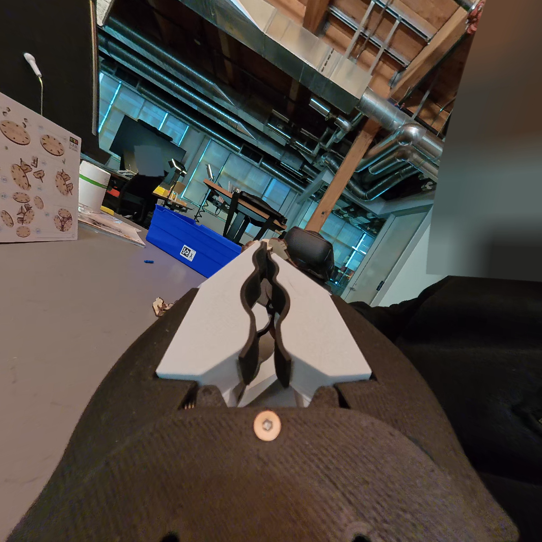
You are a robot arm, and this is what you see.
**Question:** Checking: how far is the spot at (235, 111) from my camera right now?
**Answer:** The depth is 4.5 meters.

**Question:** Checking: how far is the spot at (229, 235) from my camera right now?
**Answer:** The depth is 1.9 meters.

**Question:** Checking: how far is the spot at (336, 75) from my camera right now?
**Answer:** The depth is 2.3 meters.

